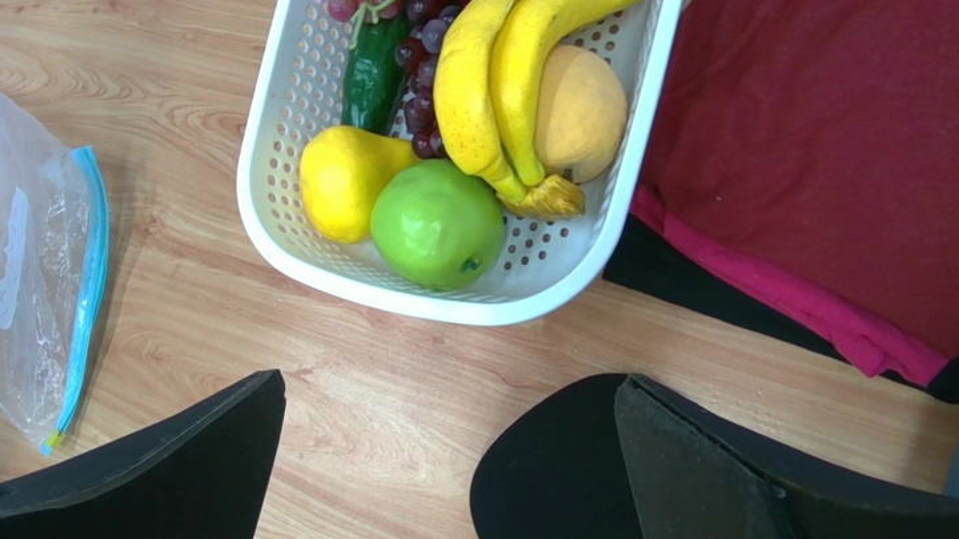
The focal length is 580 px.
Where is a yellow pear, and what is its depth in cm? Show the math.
Position in the image: (354, 159)
Endpoints: (314, 225), (373, 133)
Size in the image = sqrt((373 - 314)^2 + (225 - 133)^2) = 109 px
True size: about 7.1 cm
Depth = focal length * true size / size in the image = 580 * 7.1 / 109 = 37.8 cm
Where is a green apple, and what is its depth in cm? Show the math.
Position in the image: (437, 229)
Endpoints: (382, 193), (494, 259)
Size in the image = sqrt((494 - 382)^2 + (259 - 193)^2) = 130 px
True size: about 7.9 cm
Depth = focal length * true size / size in the image = 580 * 7.9 / 130 = 35.2 cm
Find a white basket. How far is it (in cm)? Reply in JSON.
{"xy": [556, 252], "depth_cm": 38.4}
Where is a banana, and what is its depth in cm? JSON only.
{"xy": [516, 100], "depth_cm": 29.9}
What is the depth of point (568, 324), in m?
0.384
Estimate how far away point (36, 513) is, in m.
0.062
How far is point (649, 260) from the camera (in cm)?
36.1
